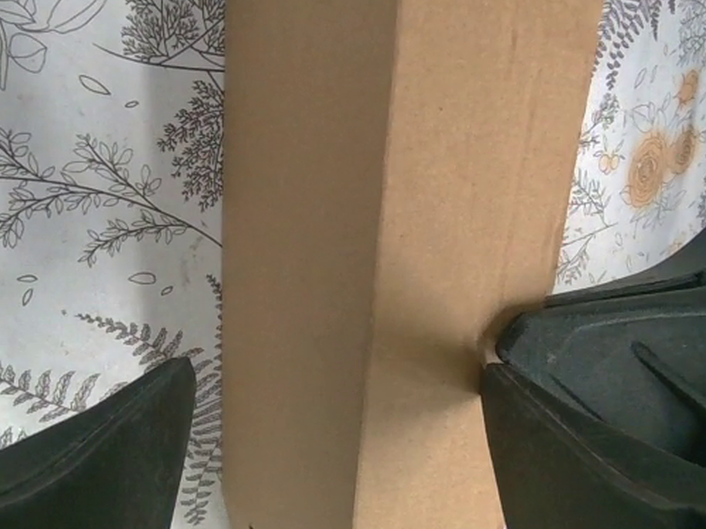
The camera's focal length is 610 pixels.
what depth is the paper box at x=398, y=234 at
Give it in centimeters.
approx. 12.9 cm
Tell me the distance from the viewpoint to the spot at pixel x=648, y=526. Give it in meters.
approx. 0.067 m
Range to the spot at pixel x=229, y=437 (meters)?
approx. 0.220 m
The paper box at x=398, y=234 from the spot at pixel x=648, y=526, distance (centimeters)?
approx. 7.6 cm
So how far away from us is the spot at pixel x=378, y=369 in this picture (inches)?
approx. 5.4 in
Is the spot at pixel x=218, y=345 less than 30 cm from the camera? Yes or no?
yes
